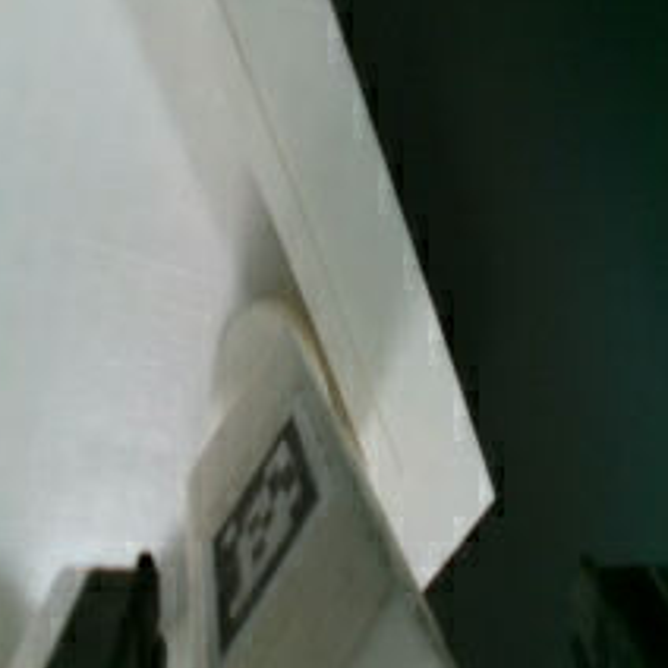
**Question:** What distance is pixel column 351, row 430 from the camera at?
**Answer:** 13.1 cm

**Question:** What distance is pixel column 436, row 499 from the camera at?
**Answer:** 13.6 cm

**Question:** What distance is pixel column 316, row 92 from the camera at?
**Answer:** 11.4 cm

